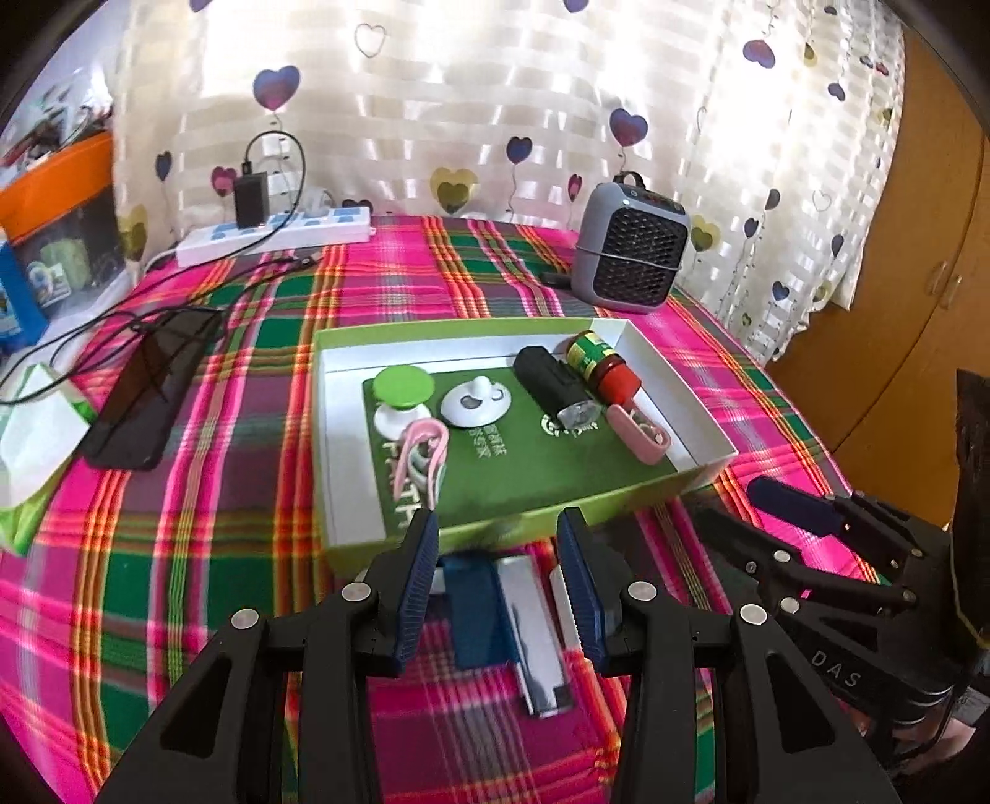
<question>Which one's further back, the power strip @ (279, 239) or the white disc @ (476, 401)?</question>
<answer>The power strip is the more distant one.</answer>
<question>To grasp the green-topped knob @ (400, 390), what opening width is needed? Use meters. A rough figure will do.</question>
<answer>0.03m</answer>
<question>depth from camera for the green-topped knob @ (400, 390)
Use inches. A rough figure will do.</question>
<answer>Estimated at 8in.</answer>
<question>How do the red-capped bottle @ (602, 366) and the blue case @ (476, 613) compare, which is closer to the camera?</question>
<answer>Should be the blue case.</answer>
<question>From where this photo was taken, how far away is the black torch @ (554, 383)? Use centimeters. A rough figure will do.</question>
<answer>The camera is 24cm from the black torch @ (554, 383).</answer>
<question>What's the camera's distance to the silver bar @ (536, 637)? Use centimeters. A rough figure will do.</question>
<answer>14cm, roughly.</answer>
